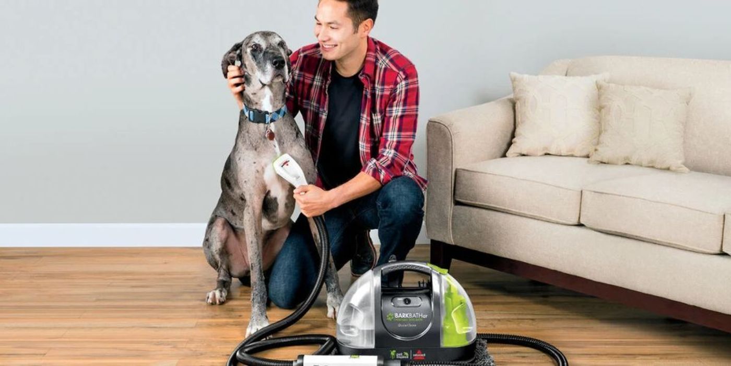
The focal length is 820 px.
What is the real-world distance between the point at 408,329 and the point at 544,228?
78 cm

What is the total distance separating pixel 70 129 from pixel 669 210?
2.57 meters

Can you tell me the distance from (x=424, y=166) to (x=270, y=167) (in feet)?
4.46

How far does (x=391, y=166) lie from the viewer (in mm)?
2637

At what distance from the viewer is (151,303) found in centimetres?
288

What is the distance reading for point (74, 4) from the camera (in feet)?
11.7

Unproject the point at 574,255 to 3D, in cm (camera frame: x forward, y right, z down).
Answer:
(264, 67, 23)

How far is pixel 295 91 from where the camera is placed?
279 cm

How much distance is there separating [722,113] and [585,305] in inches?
32.2

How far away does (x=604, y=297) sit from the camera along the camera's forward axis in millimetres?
2600

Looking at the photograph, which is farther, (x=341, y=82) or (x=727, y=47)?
(x=727, y=47)

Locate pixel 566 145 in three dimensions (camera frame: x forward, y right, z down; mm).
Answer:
(3025, 737, -137)

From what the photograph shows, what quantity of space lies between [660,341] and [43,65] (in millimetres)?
2756

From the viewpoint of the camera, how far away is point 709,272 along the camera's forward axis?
2.30 metres

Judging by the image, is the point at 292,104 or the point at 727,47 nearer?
the point at 292,104

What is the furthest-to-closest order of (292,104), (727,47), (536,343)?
(727,47) → (292,104) → (536,343)

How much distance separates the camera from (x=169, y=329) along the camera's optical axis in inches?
103

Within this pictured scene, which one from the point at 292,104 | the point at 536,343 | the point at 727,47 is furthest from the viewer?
the point at 727,47

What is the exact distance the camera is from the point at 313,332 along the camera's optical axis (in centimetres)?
260

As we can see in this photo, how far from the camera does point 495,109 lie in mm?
3150

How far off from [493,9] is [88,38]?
1797 millimetres

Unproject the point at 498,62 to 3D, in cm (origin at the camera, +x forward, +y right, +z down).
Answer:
(376, 61, -55)

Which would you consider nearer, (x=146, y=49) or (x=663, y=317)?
(x=663, y=317)
